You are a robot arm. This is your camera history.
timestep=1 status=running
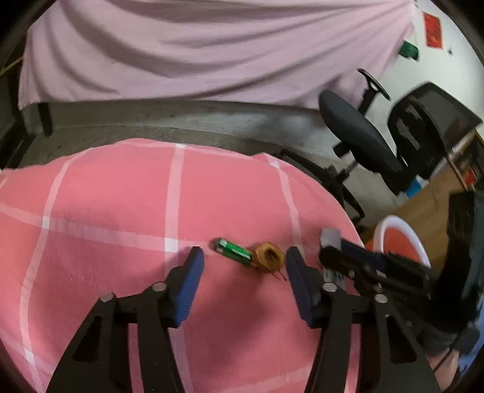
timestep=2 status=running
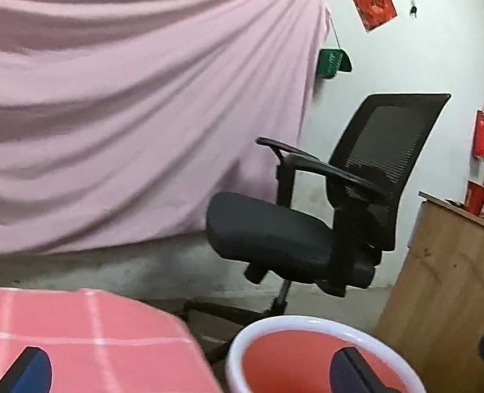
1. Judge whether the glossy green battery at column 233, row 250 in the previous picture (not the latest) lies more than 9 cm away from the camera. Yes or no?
yes
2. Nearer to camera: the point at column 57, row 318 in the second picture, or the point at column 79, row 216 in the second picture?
the point at column 57, row 318 in the second picture
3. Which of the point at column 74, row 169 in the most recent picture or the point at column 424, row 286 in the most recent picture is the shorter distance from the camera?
the point at column 424, row 286 in the most recent picture
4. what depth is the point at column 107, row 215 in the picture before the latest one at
10.0 cm
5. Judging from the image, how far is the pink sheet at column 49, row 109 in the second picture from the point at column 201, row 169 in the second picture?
54.3 cm
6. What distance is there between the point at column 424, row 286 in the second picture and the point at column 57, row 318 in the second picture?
82.9 cm
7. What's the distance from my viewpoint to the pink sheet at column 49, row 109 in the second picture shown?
88.3 cm
